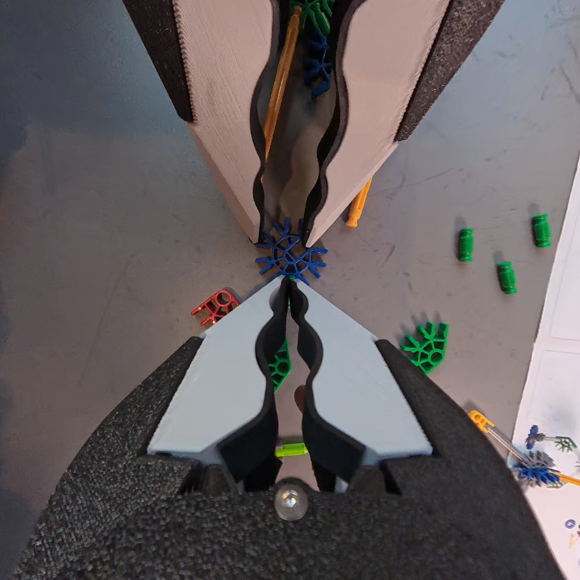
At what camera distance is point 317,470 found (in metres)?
0.170

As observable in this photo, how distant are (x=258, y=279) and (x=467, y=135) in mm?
131

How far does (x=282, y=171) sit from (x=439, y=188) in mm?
83

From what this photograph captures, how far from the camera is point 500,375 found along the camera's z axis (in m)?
0.169

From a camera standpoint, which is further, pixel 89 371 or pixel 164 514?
pixel 89 371

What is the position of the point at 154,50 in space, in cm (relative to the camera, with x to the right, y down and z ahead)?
(-3.6, -6.3, 8.5)

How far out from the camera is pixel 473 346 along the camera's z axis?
168mm

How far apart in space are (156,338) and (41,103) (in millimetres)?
127

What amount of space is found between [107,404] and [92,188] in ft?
0.386

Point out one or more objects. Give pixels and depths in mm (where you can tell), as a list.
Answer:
- short green rod (291, 277)
- connector (291, 255): 158 mm

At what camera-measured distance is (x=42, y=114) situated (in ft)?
0.500

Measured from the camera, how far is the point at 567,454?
0.174m

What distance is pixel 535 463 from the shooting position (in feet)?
0.553

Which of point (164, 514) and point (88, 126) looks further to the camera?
point (88, 126)

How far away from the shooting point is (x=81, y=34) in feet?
0.493

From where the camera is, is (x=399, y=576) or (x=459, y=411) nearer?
(x=399, y=576)

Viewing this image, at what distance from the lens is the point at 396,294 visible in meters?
0.164

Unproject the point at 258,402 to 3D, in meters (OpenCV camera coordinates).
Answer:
(-0.008, 0.029, 0.073)
